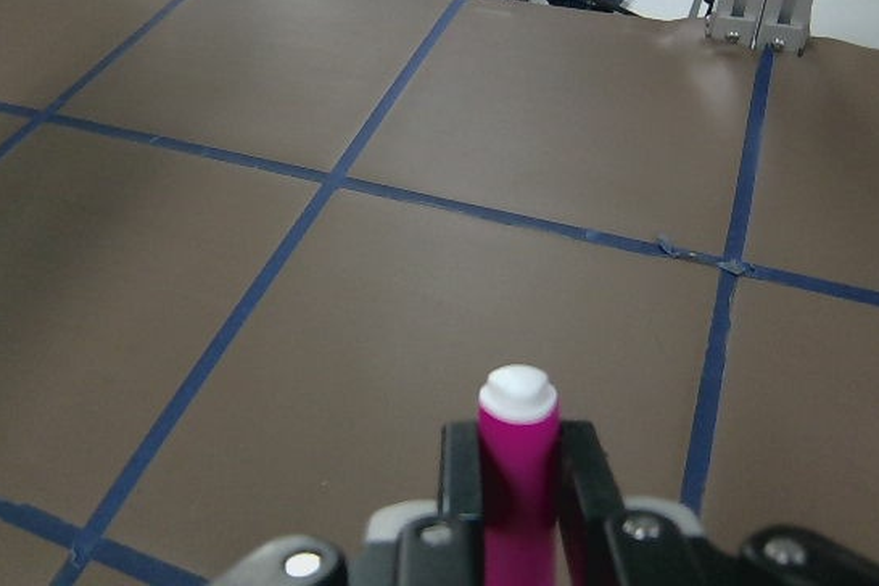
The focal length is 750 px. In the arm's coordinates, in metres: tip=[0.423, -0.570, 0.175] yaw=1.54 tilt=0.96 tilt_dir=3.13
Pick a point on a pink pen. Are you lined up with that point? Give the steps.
Pink pen: pixel (517, 396)
Going straight down, the gripper lands at: (517, 469)
Gap right in the picture ≈ 0.001 m
Gap up in the picture ≈ -0.001 m
Picture right, in the arm's axes = (cos(yaw), sin(yaw)) = (cos(1.54), sin(1.54)) = (0.031, 1.000)
Picture up, in the arm's axes = (-sin(yaw), cos(yaw)) = (-1.000, 0.031)
Move = gap right * picture right + gap up * picture up = 0.001 * (0.031, 1.000) + (-0.001) * (-1.000, 0.031) = (0.001, 0.001) m
Target = tip + move = (0.423, -0.570) + (0.001, 0.001) = (0.424, -0.569) m
Distance to move = sqrt(0.001^2 + 0.001^2) = 0.001 m
Lined up (within 0.02 m)? 0.001 < 0.02, so yes
